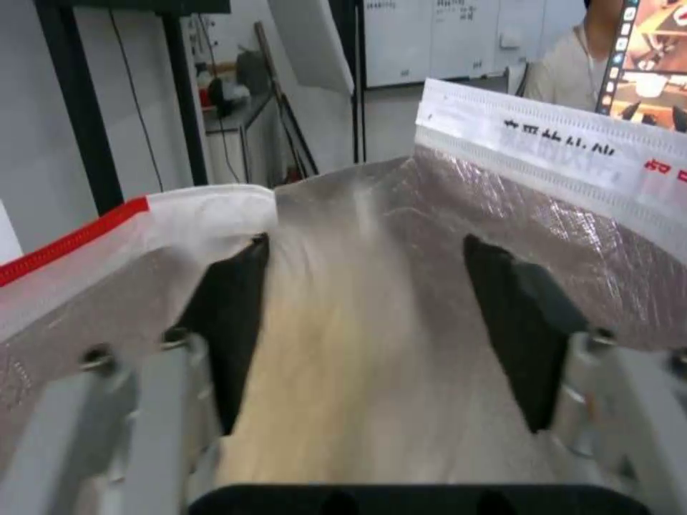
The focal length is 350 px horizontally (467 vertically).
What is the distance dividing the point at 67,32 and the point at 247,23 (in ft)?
6.292

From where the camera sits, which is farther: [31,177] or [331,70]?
[331,70]

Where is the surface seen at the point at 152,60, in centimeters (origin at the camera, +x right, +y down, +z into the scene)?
(-59.8, -46.1, 106.8)

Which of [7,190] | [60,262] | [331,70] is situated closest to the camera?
[60,262]

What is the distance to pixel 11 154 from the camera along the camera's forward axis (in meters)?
0.654

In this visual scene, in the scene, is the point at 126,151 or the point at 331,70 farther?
the point at 331,70

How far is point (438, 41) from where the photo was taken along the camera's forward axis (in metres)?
2.468

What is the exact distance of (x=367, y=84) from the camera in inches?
99.32

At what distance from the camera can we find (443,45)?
8.122ft

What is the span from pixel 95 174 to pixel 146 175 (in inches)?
12.50

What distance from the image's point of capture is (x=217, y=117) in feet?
5.744

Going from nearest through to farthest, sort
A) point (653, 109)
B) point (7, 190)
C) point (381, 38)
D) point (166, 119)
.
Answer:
point (7, 190) < point (653, 109) < point (166, 119) < point (381, 38)

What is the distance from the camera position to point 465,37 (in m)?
2.472

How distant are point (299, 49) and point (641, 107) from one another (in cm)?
132.7

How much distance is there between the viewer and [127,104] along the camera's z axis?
3.160 ft

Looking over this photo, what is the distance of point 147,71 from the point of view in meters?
1.046

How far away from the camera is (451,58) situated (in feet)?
8.203

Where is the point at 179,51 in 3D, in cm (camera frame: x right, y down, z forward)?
(-53.0, -50.1, 110.9)

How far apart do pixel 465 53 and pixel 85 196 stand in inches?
96.98

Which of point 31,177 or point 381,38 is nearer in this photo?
point 31,177

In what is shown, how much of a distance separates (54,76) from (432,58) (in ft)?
7.555

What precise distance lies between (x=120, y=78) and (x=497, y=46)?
8.082 ft

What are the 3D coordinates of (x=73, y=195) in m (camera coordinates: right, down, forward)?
(-0.625, -0.108, 0.790)
